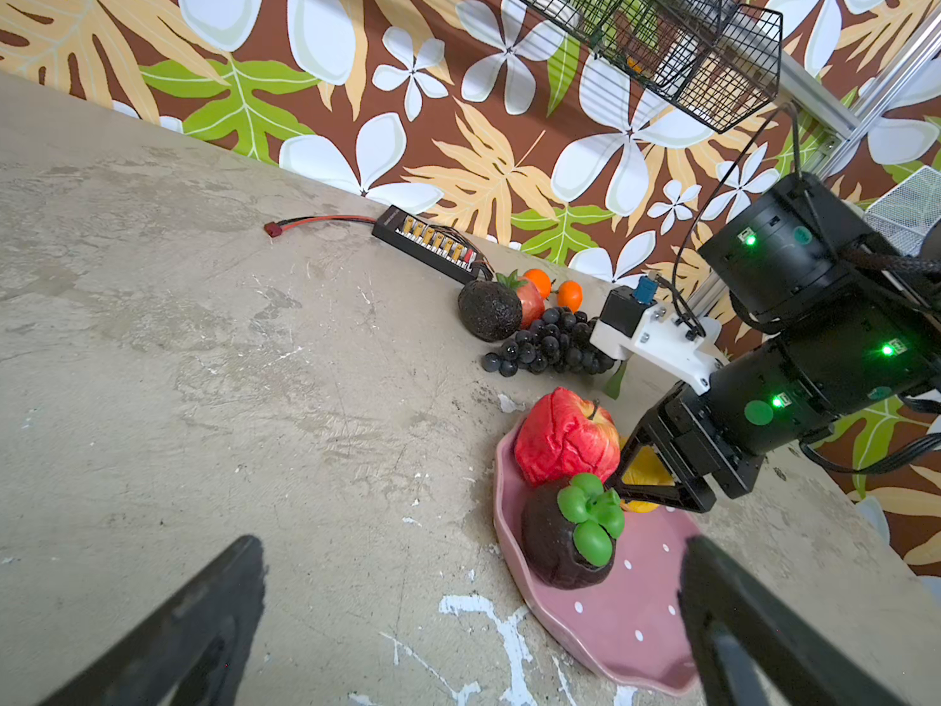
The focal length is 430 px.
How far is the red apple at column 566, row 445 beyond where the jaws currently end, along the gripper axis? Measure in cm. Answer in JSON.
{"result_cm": 16.4}
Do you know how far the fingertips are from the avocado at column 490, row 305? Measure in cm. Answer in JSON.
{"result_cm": 34.0}
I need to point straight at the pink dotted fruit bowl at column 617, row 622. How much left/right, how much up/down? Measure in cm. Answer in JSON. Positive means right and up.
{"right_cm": 9.5, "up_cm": -20.3}
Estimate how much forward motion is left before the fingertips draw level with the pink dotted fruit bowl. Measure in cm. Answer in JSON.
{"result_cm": 10.4}
